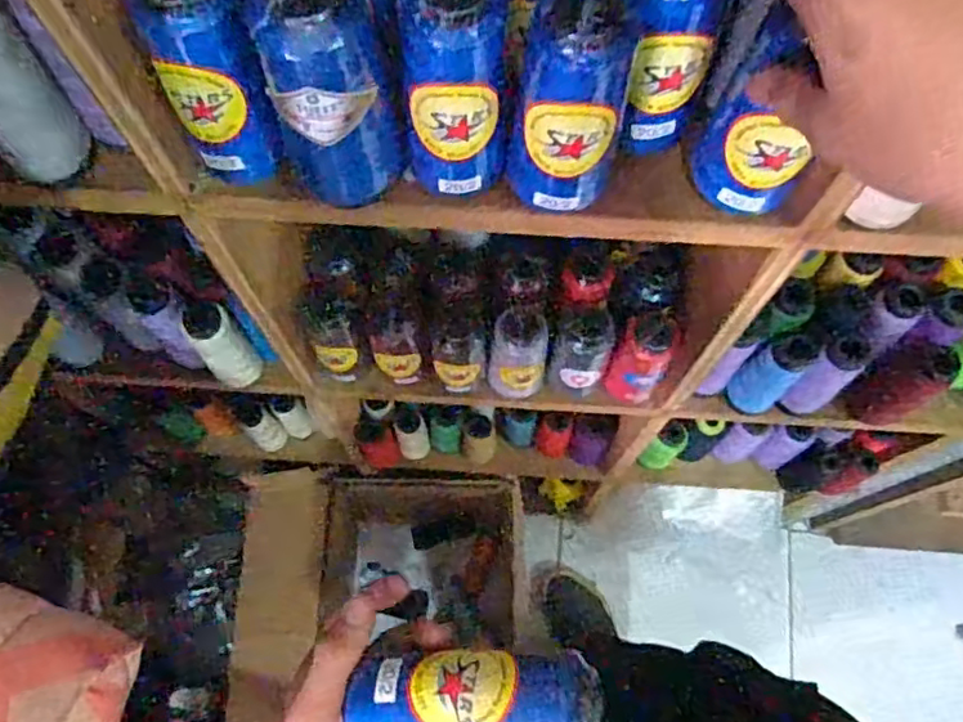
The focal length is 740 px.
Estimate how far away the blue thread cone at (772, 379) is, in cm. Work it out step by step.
Opposite edges: (807, 332), (736, 411)
Real size: about 9.4 cm
Size in the image = sqrt((807 - 736)^2 + (411 - 332)^2) = 106 px
Distance = focal length * real size / size in the image = 740 * 9.4 / 106 = 65.6 cm
